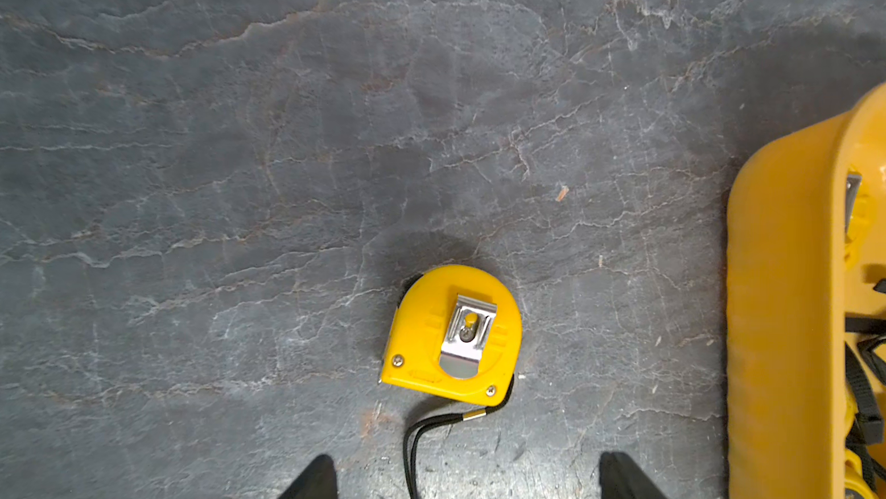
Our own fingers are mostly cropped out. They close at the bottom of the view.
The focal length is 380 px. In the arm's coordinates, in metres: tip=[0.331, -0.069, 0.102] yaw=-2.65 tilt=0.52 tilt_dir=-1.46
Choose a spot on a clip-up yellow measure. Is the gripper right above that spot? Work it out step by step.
Clip-up yellow measure: at (453, 343)
Where the gripper would land: (429, 393)
Error right in the image: about 0.010 m
Error up in the image: about 0.020 m
Image right, in the arm's axes = (cos(yaw), sin(yaw)) = (cos(-2.65), sin(-2.65)) = (-0.882, -0.472)
Image up, in the arm's axes = (-sin(yaw), cos(yaw)) = (0.472, -0.882)
Move = error right * image right + error up * image up = 0.010 * (-0.882, -0.472) + 0.020 * (0.472, -0.882) = (0.001, -0.022) m
Goal = tip + move = (0.331, -0.069) + (0.001, -0.022) = (0.332, -0.091) m
Length of the move = sqrt(0.001^2 + (-0.022)^2) = 0.022 m
Lined up (within 0.02 m)? 0.022 >= 0.02, so no
